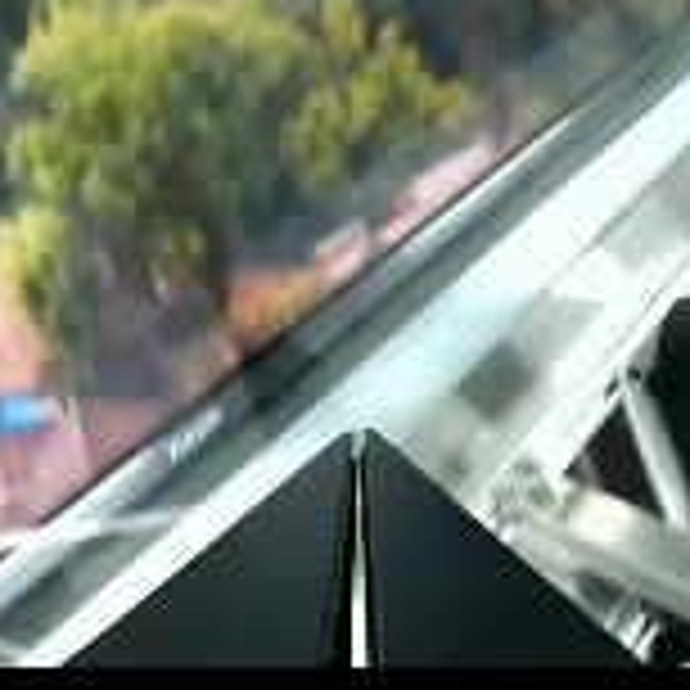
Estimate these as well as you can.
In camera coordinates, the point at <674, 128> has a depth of 682 mm.
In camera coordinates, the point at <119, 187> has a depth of 390 mm.
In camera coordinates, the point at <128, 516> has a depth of 392 mm.
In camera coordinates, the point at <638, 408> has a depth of 599 mm.
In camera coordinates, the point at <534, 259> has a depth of 567 mm.
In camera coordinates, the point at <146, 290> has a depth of 401 mm.
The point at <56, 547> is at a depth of 372 mm.
